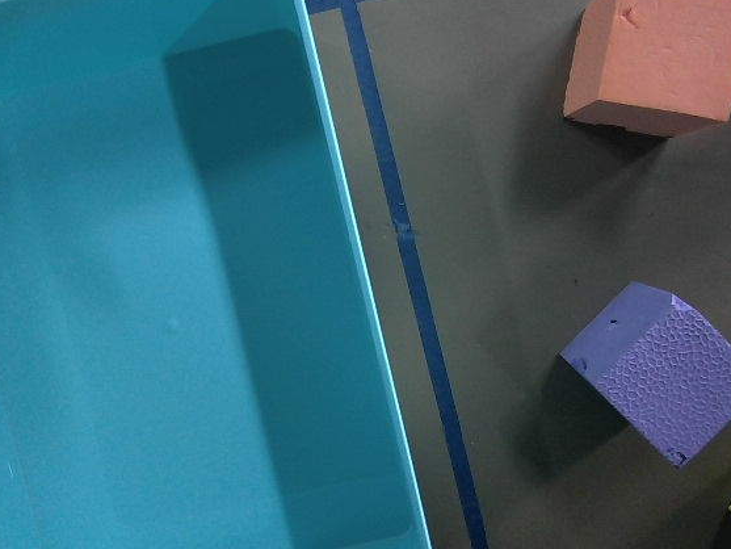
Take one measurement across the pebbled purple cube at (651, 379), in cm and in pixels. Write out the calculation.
Real size ~ 6.0 cm
Edge pixels: (620, 411), (709, 323)
Size in pixels = sqrt((709 - 620)**2 + (411 - 323)**2) = 125 px
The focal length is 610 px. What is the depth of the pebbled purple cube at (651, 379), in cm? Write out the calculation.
Distance = focal length * real size / size in pixels = 610 * 6.0 / 125 = 29.3 cm
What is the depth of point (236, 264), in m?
0.35
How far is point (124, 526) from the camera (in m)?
0.36
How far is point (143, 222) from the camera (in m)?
0.35
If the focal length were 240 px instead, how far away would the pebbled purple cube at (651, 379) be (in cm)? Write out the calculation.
Distance = focal length * real size / size in pixels = 240 * 6.0 / 125 = 11.5 cm
